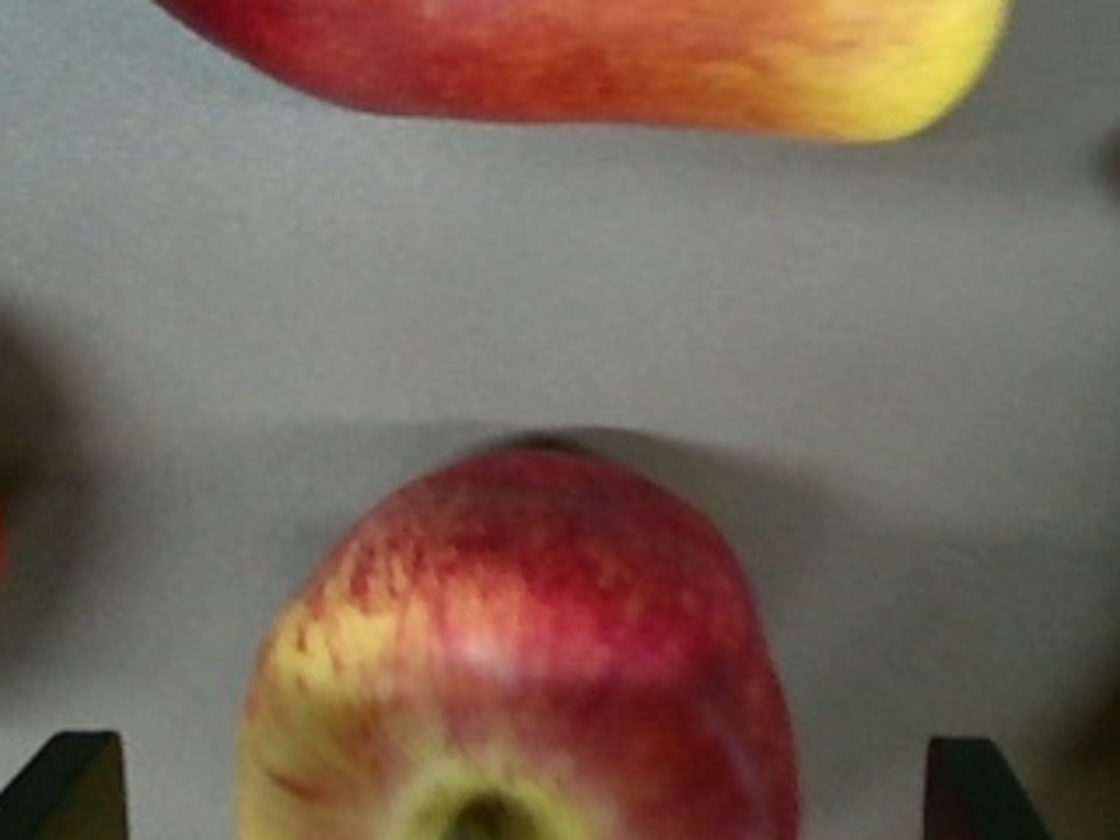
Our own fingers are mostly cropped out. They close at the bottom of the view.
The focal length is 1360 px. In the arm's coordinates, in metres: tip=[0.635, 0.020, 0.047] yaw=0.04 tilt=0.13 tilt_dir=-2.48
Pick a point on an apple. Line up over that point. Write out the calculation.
Apple: pixel (516, 799)
Spot straight below the gripper: (524, 811)
Gap right in the picture ≈ 0.001 m
Gap up in the picture ≈ 0.007 m
Picture right, in the arm's axes = (cos(yaw), sin(yaw)) = (cos(0.04), sin(0.04)) = (0.999, 0.040)
Picture up, in the arm's axes = (-sin(yaw), cos(yaw)) = (-0.040, 0.999)
Move = gap right · picture right + gap up · picture up = 0.001 · (0.999, 0.040) + 0.007 · (-0.040, 0.999) = (0.001, 0.007) m
Target = tip + move = (0.635, 0.020) + (0.001, 0.007) = (0.636, 0.027) m
Distance to move = √(0.001² + 0.007²) = 0.007 m
Already lined up (within 0.02 m)? 0.007 < 0.02, so yes
